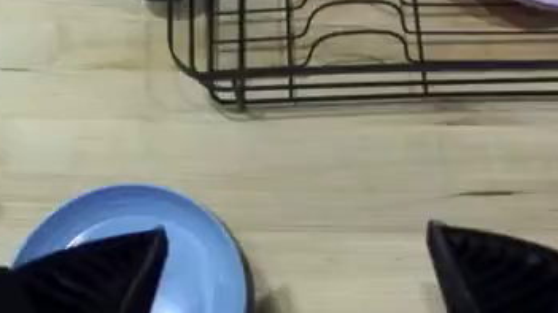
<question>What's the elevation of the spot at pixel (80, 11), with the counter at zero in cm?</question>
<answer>0.0</answer>
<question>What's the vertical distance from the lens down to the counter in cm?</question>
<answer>45.1</answer>
